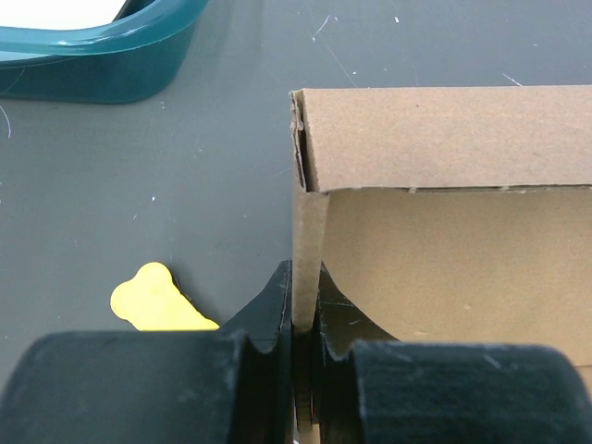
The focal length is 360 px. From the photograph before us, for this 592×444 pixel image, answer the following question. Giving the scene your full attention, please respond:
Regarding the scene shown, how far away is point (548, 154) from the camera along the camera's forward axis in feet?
0.287

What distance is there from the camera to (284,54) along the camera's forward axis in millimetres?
329

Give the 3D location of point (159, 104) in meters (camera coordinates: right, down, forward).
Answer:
(-0.116, -0.097, 0.296)

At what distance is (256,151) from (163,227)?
0.299ft

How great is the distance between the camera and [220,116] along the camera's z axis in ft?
0.970

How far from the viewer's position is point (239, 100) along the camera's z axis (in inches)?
11.94

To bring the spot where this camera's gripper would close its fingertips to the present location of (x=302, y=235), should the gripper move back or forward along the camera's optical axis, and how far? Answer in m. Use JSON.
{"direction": "back", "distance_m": 0.069}

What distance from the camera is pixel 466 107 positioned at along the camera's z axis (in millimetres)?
102

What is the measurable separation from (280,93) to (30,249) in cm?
22.0

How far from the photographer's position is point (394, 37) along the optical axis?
0.349 m

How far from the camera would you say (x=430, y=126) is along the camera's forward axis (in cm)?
9.6

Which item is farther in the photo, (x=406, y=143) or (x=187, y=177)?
(x=187, y=177)

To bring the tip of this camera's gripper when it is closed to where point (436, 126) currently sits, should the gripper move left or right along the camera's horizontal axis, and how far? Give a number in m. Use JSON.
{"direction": "right", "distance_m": 0.035}

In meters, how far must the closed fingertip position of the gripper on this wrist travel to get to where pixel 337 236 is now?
0.023

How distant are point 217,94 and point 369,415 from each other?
311 millimetres

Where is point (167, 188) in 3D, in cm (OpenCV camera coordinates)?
(-9.8, -2.5, 26.6)

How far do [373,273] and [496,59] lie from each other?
0.301 metres

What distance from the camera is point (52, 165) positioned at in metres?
0.266

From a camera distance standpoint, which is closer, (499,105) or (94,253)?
(499,105)

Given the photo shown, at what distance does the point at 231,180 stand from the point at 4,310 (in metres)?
0.166

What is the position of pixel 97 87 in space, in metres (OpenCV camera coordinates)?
(-0.154, -0.102, 0.271)

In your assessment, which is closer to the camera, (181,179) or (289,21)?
(181,179)

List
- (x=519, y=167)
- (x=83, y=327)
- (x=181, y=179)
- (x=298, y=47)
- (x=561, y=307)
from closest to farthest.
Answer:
(x=519, y=167) → (x=561, y=307) → (x=83, y=327) → (x=181, y=179) → (x=298, y=47)

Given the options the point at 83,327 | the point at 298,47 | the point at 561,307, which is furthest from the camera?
the point at 298,47

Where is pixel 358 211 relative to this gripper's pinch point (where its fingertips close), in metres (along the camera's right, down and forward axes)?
(0.024, -0.024, 0.008)

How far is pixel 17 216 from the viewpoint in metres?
0.248

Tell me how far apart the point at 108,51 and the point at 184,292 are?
0.155 meters
